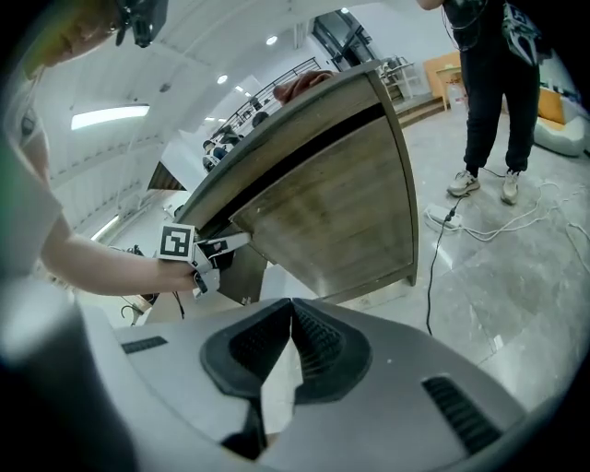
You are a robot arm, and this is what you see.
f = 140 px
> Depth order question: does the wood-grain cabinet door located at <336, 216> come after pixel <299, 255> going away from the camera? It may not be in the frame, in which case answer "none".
Nope.
